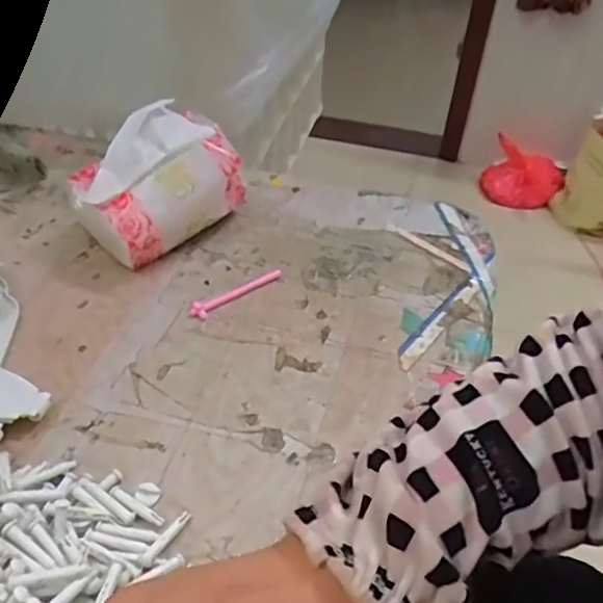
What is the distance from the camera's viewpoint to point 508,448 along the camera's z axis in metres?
0.28

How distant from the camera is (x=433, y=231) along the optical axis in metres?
0.57

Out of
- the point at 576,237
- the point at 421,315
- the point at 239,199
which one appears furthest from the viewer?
the point at 576,237

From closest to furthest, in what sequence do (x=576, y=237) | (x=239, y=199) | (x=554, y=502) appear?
(x=554, y=502)
(x=239, y=199)
(x=576, y=237)

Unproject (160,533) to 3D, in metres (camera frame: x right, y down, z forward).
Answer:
(-0.083, 0.137, 0.350)

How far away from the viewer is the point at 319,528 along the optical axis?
27.0cm

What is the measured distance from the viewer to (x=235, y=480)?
1.236 feet

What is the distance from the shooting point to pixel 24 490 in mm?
353

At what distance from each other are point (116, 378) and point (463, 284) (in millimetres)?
296

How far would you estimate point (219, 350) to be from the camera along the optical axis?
0.45 m

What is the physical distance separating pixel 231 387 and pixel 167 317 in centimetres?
9.2

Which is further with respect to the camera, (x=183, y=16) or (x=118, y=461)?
(x=183, y=16)

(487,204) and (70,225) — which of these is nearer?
(70,225)

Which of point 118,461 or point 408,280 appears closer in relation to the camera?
point 118,461

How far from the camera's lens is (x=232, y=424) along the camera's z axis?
1.336 feet

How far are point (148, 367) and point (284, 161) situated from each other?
2.449 feet

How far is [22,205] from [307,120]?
712mm

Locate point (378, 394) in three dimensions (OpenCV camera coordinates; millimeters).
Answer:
(56, 67, 427)

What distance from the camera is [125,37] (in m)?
0.66

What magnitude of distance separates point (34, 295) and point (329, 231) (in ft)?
0.88

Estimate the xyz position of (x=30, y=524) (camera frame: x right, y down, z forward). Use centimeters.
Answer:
(-15.3, 12.6, 33.5)

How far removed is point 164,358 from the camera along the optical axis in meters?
0.45

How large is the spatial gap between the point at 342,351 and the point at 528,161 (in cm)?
174.6
